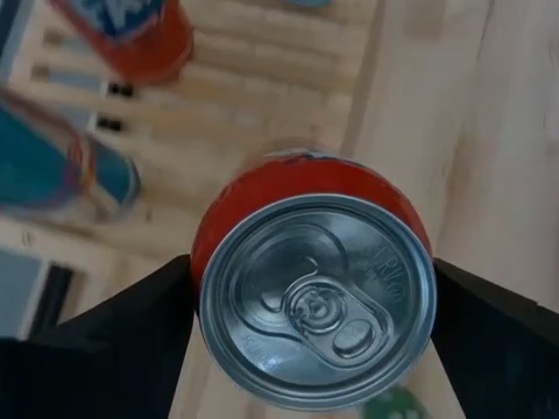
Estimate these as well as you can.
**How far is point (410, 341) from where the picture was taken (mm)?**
89

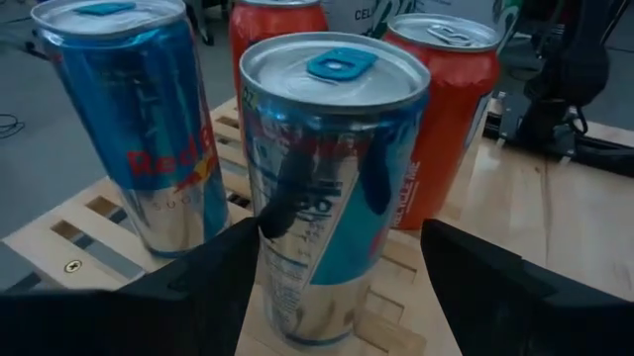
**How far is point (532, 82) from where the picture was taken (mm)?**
549

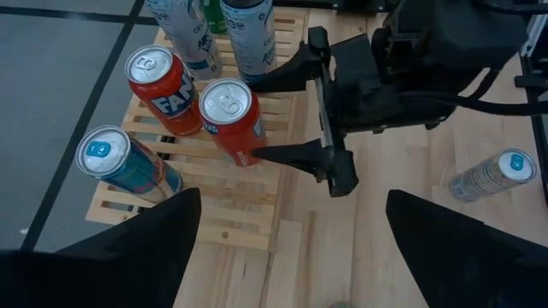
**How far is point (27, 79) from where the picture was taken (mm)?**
1817

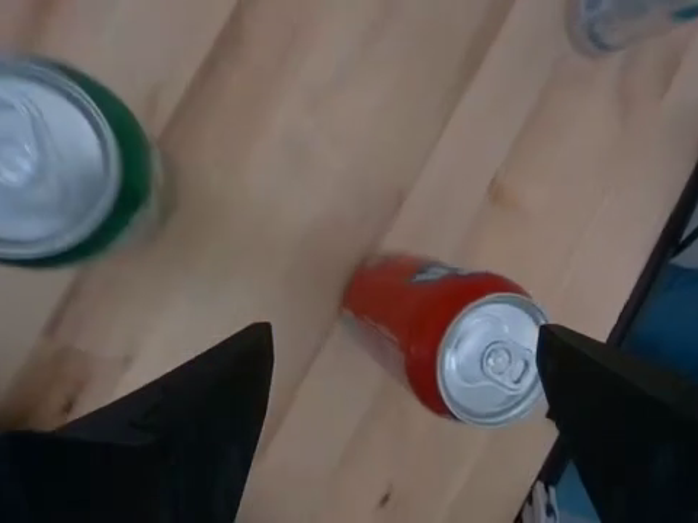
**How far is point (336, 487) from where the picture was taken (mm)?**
303

